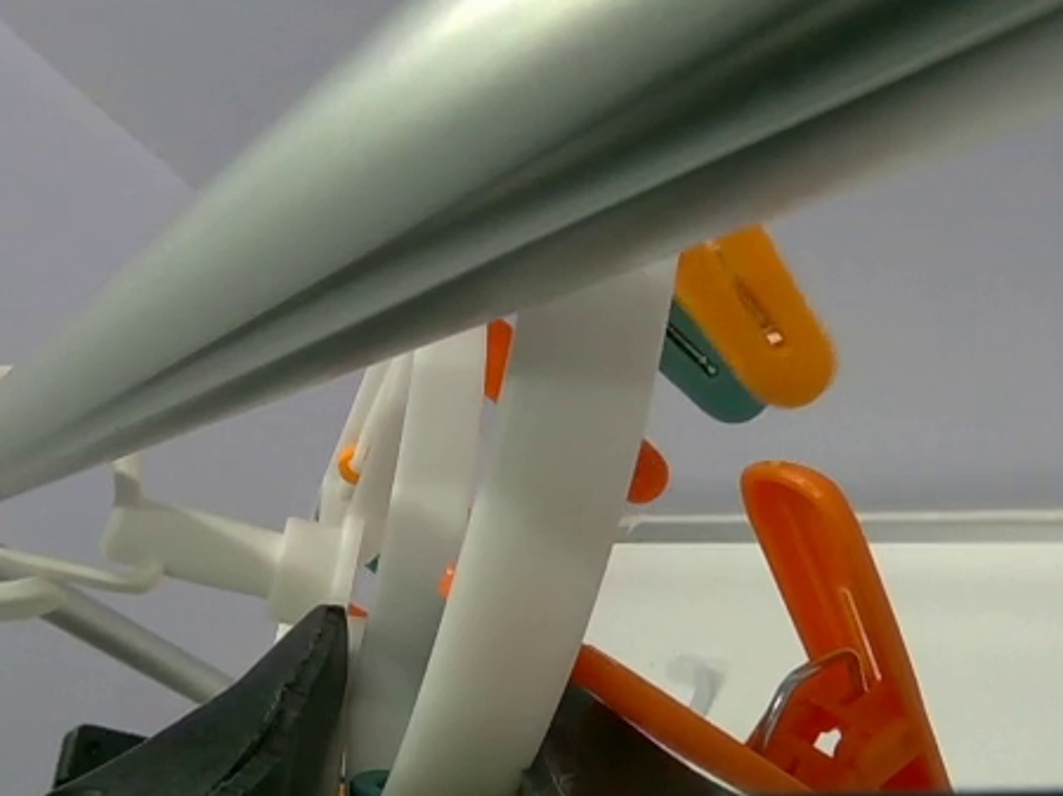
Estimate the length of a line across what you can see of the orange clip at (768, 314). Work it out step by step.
True size ≈ 1.4 cm
Endpoints: (714, 346), (802, 295)
Size in the image = sqrt((802 - 714)^2 + (346 - 295)^2) = 102 px
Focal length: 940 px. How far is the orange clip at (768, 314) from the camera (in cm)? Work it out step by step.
Depth = focal length * true size / size in the image = 940 * 1.4 / 102 = 12.9 cm
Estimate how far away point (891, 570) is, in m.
0.638
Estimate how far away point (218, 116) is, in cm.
66.0
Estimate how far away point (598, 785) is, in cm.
8.0
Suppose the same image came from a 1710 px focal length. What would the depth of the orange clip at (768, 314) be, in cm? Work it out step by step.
Depth = focal length * true size / size in the image = 1710 * 1.4 / 102 = 23.5 cm
